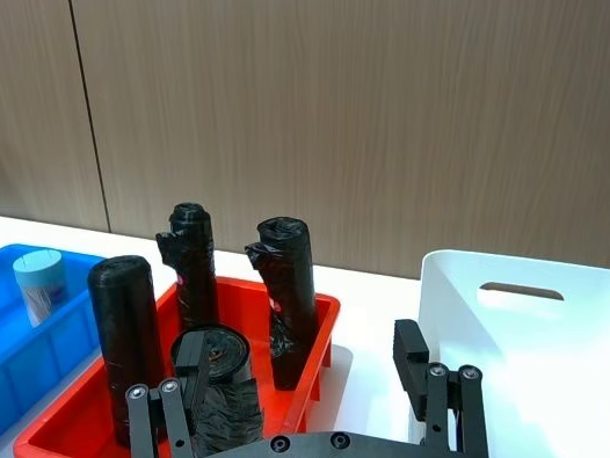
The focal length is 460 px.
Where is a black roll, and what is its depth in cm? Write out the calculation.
Location: (121, 282)
Endpoints: (102, 354), (160, 345)
Apparent size = √((160 − 102)² + (354 − 345)²) = 59 px
Real size ≈ 4.3 cm
Distance from the camera = focal length × real size ÷ apparent size = 460 × 4.3 ÷ 59 = 33.5 cm
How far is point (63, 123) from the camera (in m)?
0.721
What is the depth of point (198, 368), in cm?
14.3
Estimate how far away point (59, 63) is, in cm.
68.1
